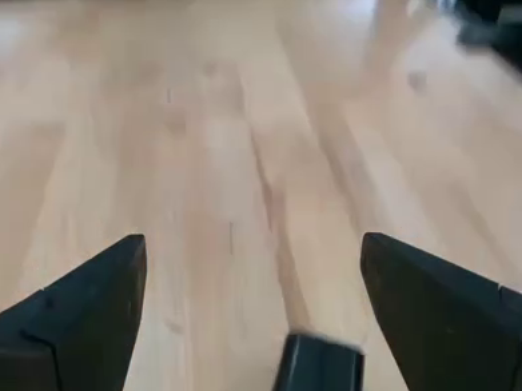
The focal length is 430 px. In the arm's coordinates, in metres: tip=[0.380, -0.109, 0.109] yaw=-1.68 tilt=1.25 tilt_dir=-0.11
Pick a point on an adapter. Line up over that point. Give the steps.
Adapter: at (315, 375)
Going straight down, the gripper lands: below the picture
Gap right in the picture ≈ 0.033 m
Gap up in the picture ≈ 0.018 m
Picture right, in the arm's axes = (cos(yaw), sin(yaw)) = (cos(-1.68), sin(-1.68)) = (-0.109, -0.994)
Picture up, in the arm's axes = (-sin(yaw), cos(yaw)) = (0.994, -0.109)
Move = gap right · picture right + gap up · picture up = 0.033 · (-0.109, -0.994) + 0.018 · (0.994, -0.109) = (0.014, -0.035) m
New position = tip + move = (0.380, -0.109) + (0.014, -0.035) = (0.394, -0.144) m
Distance to move = √(0.014² + (-0.035)²) = 0.038 m
Lined up already (within 0.02 m)? 0.038 ≥ 0.02, so no
